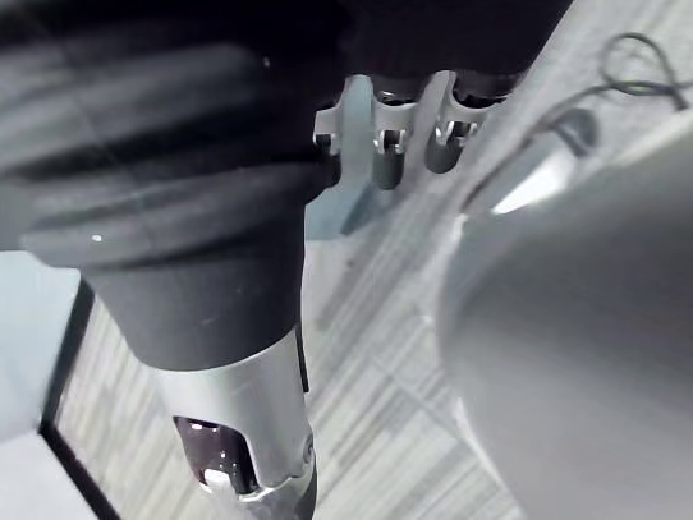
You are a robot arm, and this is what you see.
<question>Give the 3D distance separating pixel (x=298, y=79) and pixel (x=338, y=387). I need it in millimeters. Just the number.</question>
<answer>678</answer>
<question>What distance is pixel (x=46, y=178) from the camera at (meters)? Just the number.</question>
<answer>0.050</answer>
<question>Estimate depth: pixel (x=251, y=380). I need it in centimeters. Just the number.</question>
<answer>6.8</answer>
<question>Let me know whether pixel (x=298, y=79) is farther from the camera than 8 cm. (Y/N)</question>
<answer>N</answer>
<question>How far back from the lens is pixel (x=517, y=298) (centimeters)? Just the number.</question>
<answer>15.4</answer>
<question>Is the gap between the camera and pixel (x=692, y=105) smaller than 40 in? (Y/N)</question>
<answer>Y</answer>
